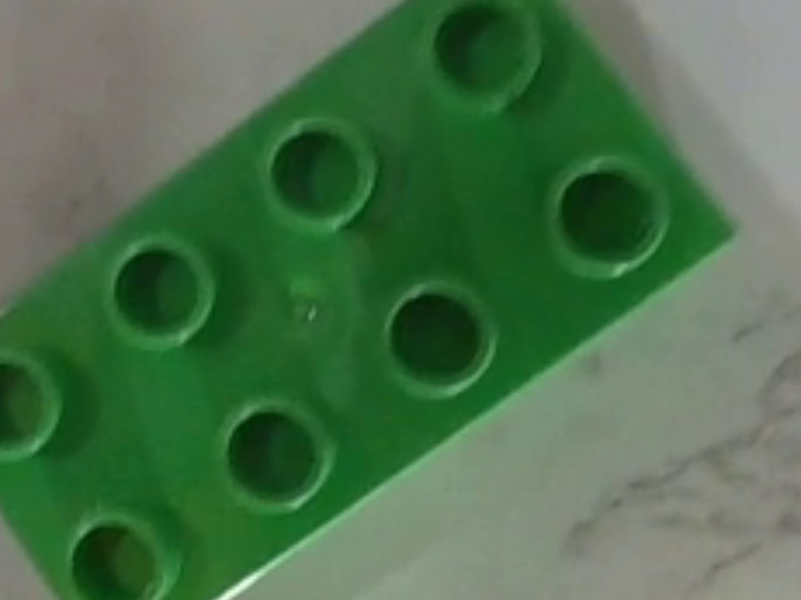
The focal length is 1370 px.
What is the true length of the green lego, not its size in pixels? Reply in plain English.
Lengthwise, the green lego comes in at around 61 millimeters.

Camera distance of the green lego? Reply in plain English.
The green lego lies at roughly 108 millimeters from the camera.

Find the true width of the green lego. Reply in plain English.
The real width of the green lego is roughly 31 millimeters.

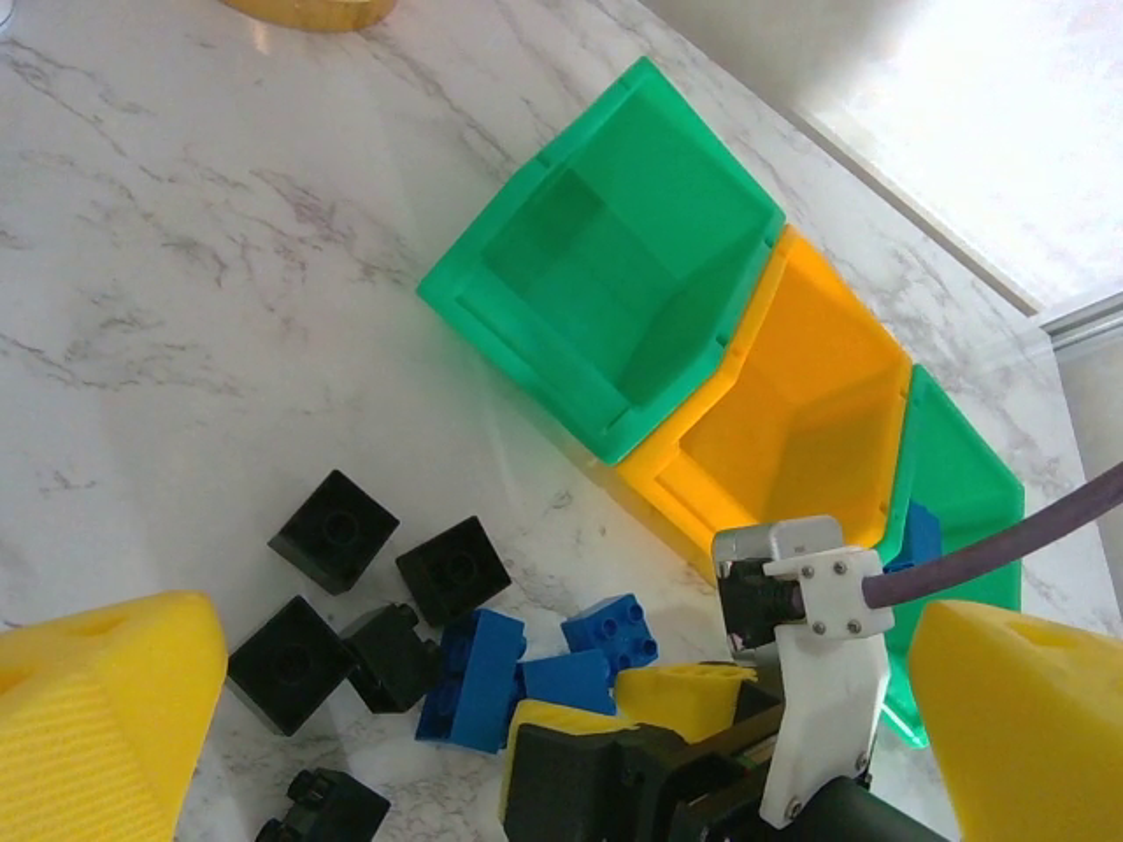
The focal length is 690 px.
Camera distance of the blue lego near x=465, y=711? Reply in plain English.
The blue lego near x=465, y=711 lies at roughly 240 millimeters from the camera.

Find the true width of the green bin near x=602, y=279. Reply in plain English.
The real width of the green bin near x=602, y=279 is roughly 119 millimeters.

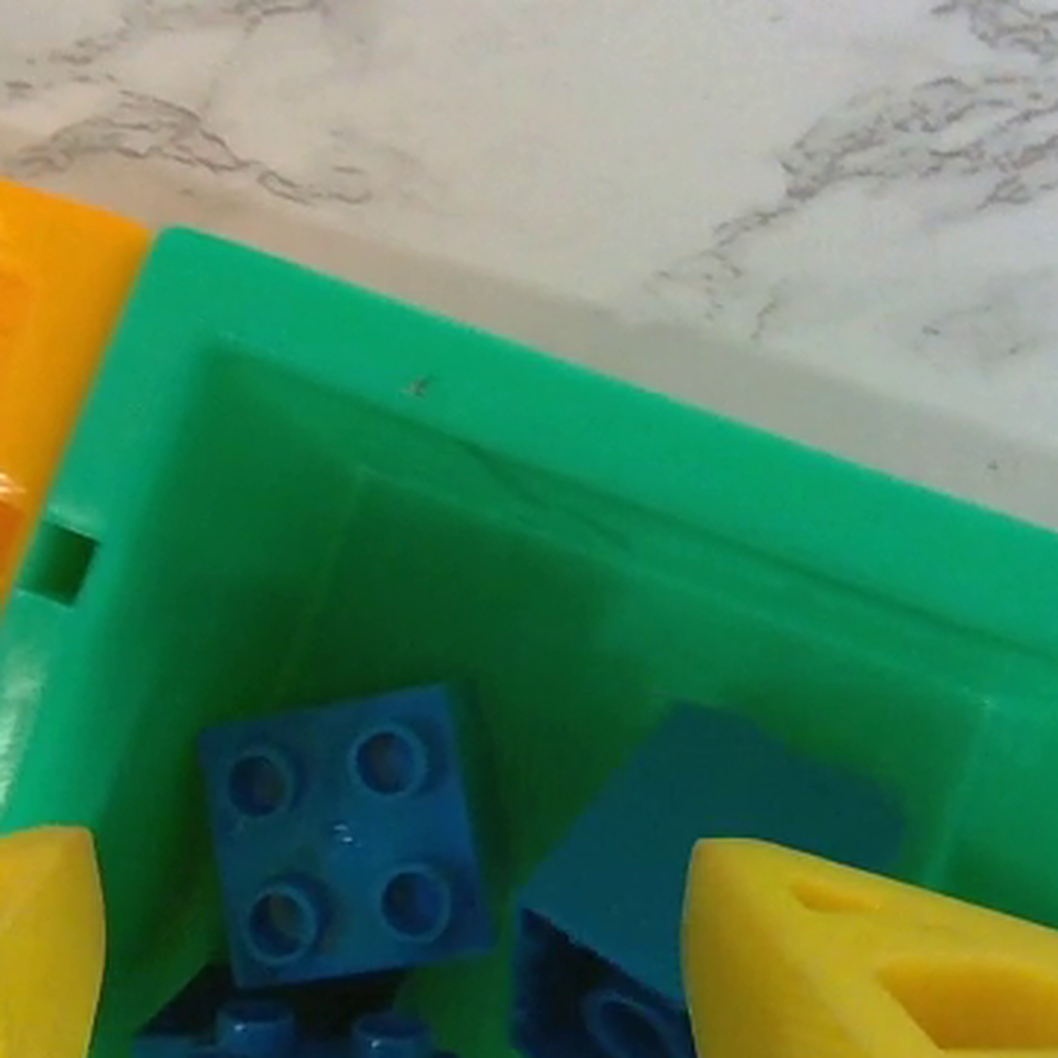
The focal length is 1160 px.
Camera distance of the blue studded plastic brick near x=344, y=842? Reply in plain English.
The blue studded plastic brick near x=344, y=842 lies at roughly 137 millimeters from the camera.

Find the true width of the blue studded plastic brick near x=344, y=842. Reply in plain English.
The real width of the blue studded plastic brick near x=344, y=842 is roughly 31 millimeters.

